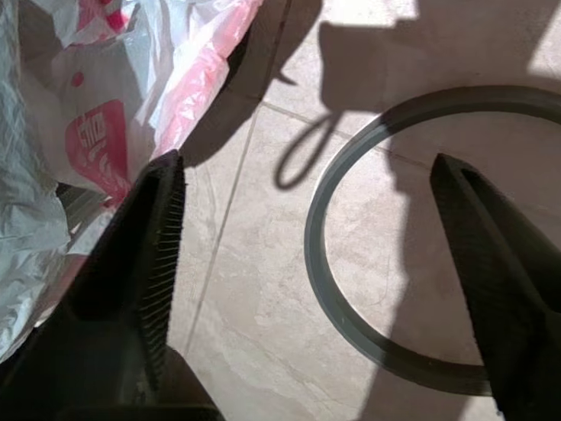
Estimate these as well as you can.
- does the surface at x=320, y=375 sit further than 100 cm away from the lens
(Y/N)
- N
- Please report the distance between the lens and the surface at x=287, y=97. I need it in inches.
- Somewhere near 14.4 in.
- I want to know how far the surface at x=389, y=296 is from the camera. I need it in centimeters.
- It's about 42.1 cm away.
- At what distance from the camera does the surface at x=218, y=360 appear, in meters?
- Maybe 0.513 m.
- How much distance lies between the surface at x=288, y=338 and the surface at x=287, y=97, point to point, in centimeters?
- Somewhere around 23.2 cm.
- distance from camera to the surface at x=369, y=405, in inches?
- The depth is 19.0 in.
